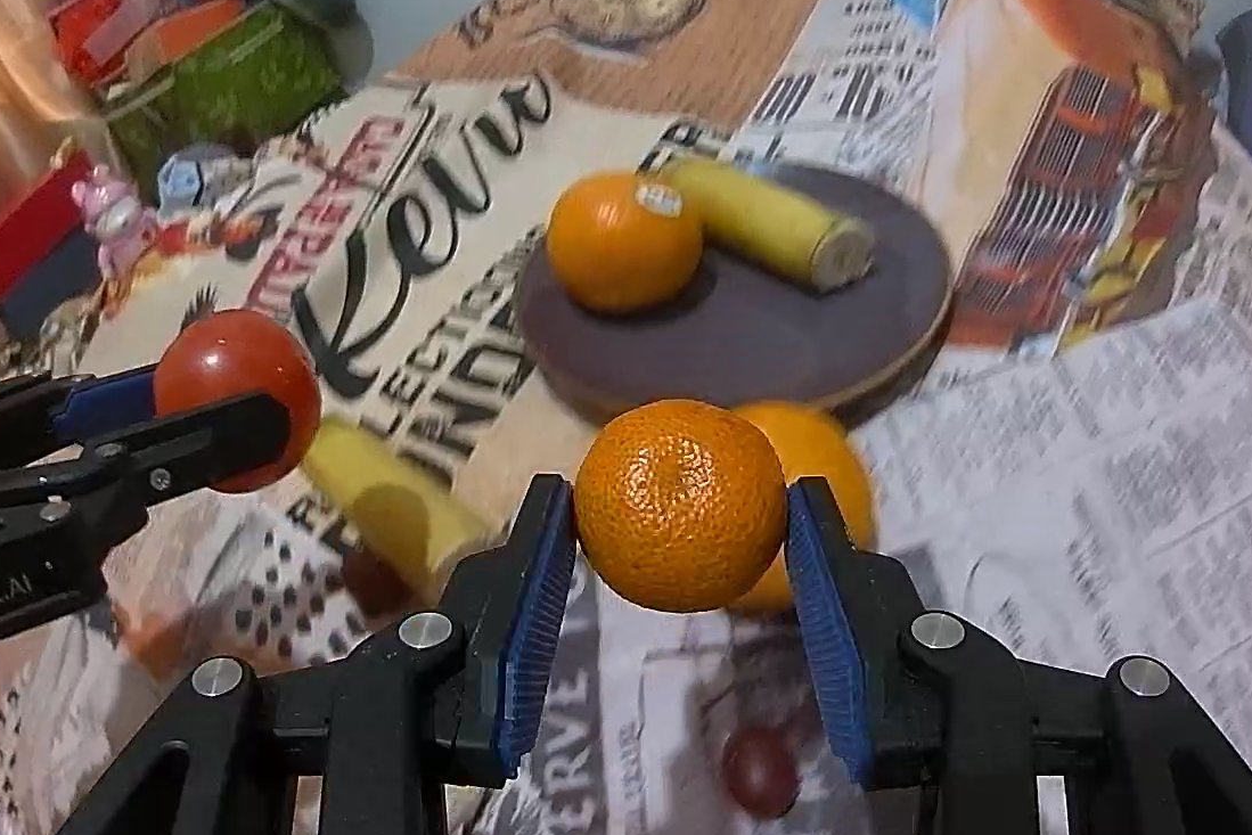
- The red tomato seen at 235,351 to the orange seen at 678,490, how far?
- My estimate is 12 cm.
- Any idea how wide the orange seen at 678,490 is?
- Something like 3 cm.
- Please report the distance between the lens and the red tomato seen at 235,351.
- 15 cm.
